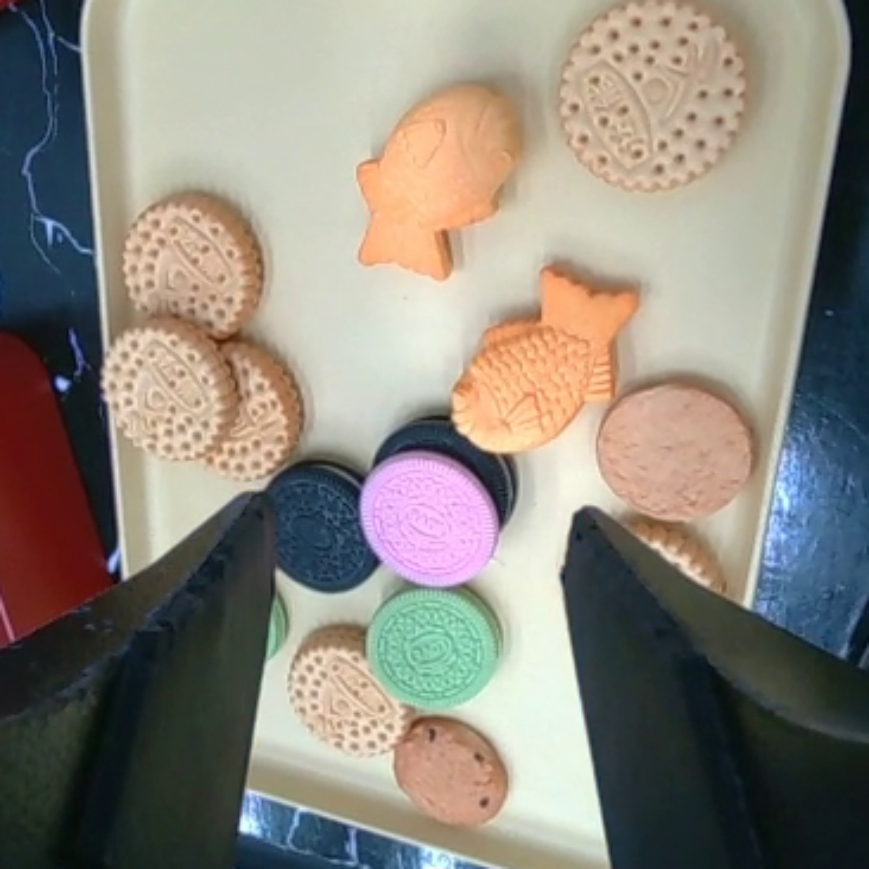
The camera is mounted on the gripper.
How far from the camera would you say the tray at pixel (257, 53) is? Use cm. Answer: 27.9cm
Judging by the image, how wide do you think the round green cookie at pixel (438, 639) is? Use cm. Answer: 4.5cm
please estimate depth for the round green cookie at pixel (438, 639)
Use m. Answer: 0.309m
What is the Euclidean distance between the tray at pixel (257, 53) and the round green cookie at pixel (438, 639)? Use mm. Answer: 194mm
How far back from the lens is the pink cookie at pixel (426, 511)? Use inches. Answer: 11.3in
